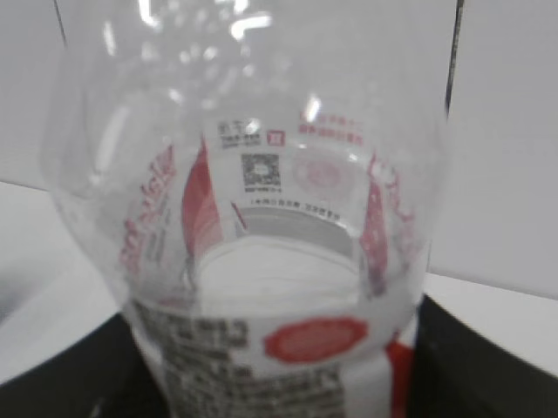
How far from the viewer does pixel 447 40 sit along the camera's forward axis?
0.294m

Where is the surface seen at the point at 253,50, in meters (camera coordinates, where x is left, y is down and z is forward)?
(0.022, -0.110, 0.332)

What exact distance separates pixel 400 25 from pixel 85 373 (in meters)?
0.297

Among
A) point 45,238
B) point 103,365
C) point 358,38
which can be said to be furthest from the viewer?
point 45,238

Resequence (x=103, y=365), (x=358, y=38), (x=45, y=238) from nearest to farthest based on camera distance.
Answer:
(x=103, y=365)
(x=358, y=38)
(x=45, y=238)

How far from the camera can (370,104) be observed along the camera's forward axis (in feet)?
1.061

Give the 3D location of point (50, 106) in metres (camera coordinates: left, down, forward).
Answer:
(0.250, -0.094, 0.466)

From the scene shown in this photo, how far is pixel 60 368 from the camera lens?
0.225 ft

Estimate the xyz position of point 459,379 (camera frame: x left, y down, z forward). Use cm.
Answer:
(-2.7, 2.8, 6.5)

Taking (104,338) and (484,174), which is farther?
(484,174)

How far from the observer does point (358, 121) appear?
0.328 metres

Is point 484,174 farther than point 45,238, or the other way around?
point 45,238

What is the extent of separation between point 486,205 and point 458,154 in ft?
0.156

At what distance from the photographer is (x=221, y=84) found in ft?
1.117

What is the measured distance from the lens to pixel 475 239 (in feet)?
1.148

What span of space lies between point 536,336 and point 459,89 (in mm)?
185

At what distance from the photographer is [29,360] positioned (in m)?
0.314

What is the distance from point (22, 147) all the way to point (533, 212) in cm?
56.9

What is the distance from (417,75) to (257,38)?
122 mm

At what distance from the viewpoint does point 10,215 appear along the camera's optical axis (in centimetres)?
52.1

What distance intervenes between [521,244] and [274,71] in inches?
9.24

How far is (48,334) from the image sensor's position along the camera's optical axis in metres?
0.337

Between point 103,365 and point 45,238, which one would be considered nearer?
point 103,365
